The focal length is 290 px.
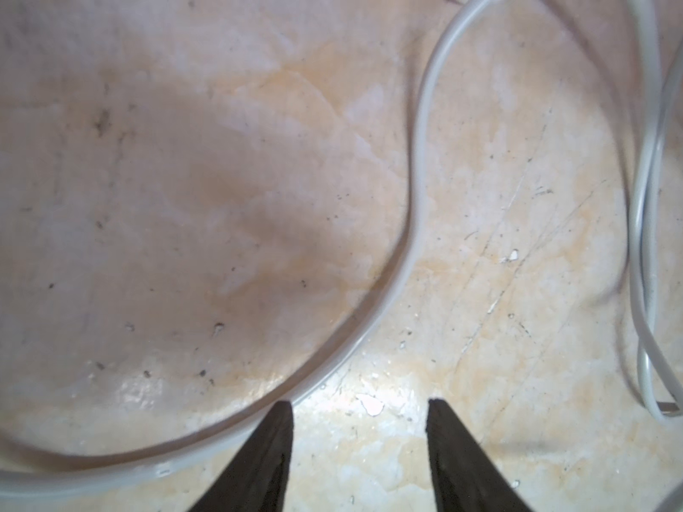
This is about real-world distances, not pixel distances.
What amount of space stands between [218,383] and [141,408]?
2.9 centimetres

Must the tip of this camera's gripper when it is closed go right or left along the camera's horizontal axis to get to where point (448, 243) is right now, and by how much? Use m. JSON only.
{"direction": "right", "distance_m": 0.054}

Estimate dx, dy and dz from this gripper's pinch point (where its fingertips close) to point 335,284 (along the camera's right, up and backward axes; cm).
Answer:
(-0.8, 3.7, -4.6)

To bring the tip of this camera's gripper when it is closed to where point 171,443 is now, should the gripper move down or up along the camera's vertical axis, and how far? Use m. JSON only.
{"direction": "down", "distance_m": 0.024}

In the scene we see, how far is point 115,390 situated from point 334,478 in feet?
0.350

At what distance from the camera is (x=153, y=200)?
0.387ft

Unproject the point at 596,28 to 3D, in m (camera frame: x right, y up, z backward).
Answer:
(0.171, 0.143, -0.181)

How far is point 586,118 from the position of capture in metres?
0.183

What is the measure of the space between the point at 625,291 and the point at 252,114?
0.281 metres

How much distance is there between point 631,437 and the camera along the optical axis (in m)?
0.221

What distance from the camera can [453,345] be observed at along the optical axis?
0.164 meters

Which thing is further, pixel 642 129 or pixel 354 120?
pixel 642 129

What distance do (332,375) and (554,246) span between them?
162mm

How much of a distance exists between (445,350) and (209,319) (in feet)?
0.407

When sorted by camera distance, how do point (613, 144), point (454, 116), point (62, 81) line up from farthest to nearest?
1. point (613, 144)
2. point (454, 116)
3. point (62, 81)

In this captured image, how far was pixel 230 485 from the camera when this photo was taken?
65mm

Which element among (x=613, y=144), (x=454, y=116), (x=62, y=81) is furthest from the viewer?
(x=613, y=144)

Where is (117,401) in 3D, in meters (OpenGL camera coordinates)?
(-0.088, -0.054, -0.119)

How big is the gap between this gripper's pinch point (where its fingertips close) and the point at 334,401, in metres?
0.054

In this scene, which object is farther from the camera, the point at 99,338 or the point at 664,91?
the point at 664,91

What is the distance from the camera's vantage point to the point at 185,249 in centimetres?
12.2

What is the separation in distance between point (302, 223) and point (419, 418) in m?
0.121

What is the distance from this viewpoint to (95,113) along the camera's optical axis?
0.364ft

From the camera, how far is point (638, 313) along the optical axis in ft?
0.700

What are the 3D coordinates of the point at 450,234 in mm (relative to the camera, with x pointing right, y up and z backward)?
(62, 11, -159)

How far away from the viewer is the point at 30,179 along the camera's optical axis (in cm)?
10.7

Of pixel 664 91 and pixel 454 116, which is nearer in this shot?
pixel 454 116
